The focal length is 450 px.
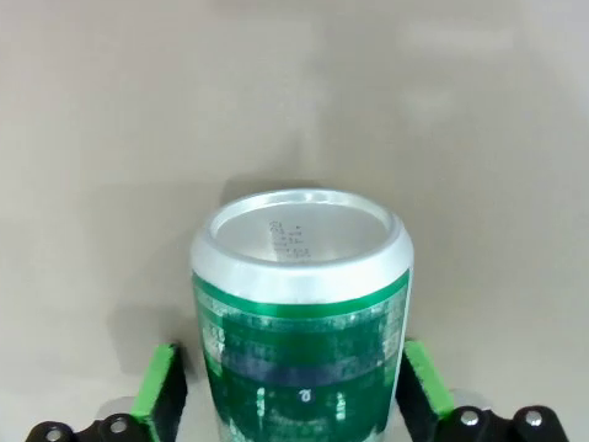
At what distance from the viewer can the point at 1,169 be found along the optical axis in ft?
0.416

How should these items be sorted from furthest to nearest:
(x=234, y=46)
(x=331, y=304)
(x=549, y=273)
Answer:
(x=549, y=273)
(x=234, y=46)
(x=331, y=304)

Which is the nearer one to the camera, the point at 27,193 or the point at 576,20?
the point at 576,20

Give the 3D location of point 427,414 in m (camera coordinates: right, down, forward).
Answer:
(0.035, 0.050, 0.105)

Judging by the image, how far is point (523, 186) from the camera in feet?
0.420

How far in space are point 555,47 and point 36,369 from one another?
0.737 ft

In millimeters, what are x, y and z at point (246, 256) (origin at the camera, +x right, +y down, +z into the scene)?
(-10, 8, 96)

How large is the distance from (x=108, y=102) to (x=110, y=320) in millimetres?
77

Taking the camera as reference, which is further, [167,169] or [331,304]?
[167,169]

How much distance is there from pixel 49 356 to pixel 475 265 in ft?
0.539

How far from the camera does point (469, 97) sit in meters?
0.118

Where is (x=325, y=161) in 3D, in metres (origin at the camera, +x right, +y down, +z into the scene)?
(0.009, -0.017, 0.126)

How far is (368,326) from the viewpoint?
94mm

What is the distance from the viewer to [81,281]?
0.143m

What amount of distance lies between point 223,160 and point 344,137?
3.5 centimetres

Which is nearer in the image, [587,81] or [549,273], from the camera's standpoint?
[587,81]

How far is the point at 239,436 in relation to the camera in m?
0.107

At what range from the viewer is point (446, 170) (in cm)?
12.7

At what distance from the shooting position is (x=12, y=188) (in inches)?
5.10

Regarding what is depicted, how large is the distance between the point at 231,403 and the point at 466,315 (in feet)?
0.287

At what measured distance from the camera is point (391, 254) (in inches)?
3.69

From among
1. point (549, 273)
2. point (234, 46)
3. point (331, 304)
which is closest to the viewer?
point (331, 304)

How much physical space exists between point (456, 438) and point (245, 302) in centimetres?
5.7
